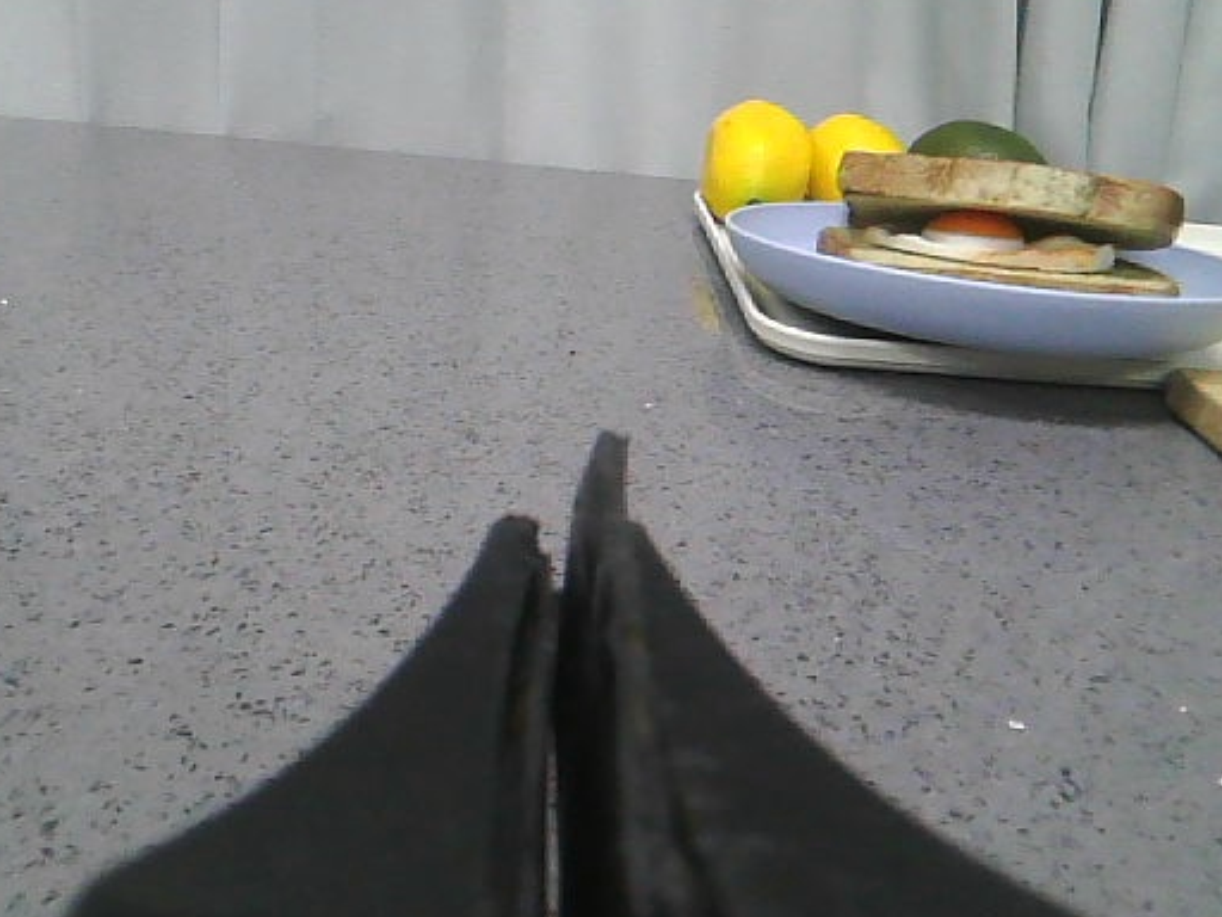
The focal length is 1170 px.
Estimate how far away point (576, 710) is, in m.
0.101
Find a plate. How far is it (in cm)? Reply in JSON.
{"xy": [936, 306], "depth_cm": 42.6}
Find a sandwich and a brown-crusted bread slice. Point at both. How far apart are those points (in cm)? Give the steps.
Sandwich: pixel (1025, 223), depth ≈ 50.0 cm
Brown-crusted bread slice: pixel (898, 192), depth ≈ 49.5 cm
Gap in the image plane ≈ 5.6 cm
Depth gap = 50.0 - 49.5 = 0.5 cm
Straight-line distance = √(gap in the image plane² + depth gap²) = √(5.6² + 0.5²) = 5.6 cm
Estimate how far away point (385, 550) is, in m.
0.314
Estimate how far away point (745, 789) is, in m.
0.071
